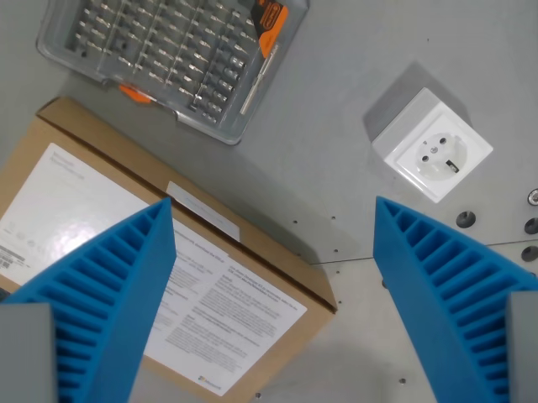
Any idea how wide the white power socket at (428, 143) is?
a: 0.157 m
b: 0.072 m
b
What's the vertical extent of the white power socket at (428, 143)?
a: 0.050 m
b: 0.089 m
a
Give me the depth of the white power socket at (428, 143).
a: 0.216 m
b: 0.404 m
b
